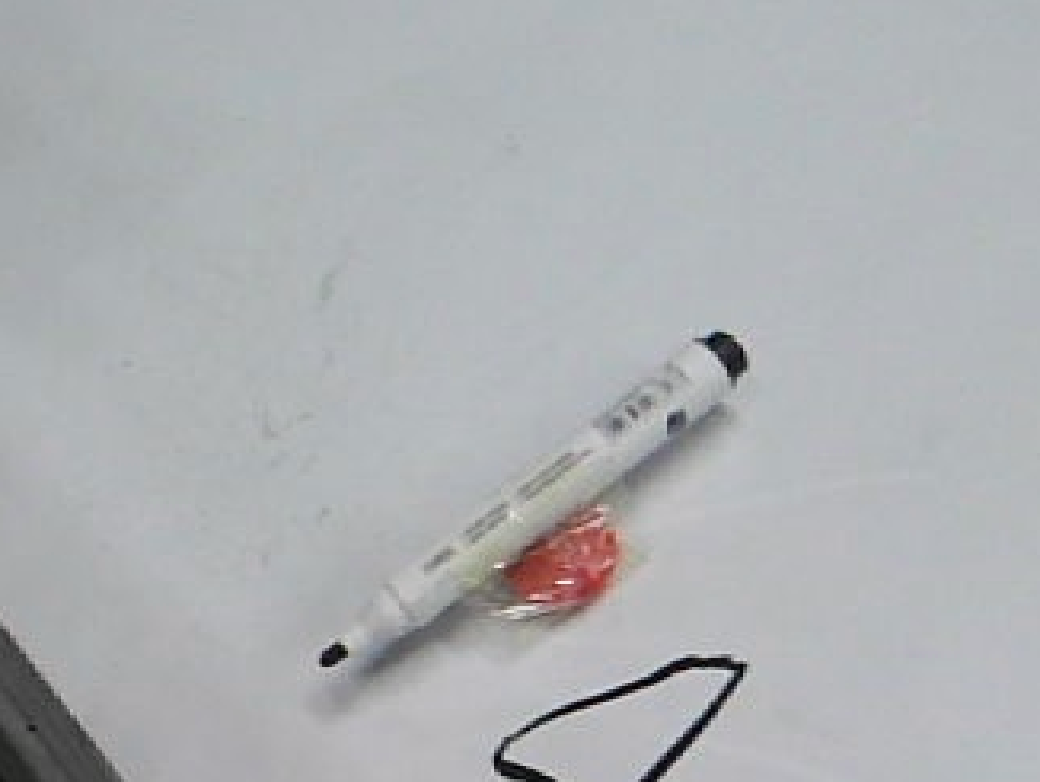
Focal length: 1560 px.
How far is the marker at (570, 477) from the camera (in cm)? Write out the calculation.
True size ~ 13.6 cm
Edges: (327, 666), (741, 345)
Apparent size = sqrt((741 - 327)**2 + (666 - 345)**2) = 524 px
Depth = focal length * true size / apparent size = 1560 * 13.6 / 524 = 40.5 cm
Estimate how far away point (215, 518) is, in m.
0.457
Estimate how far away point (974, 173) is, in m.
0.413
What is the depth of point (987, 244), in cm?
40.1
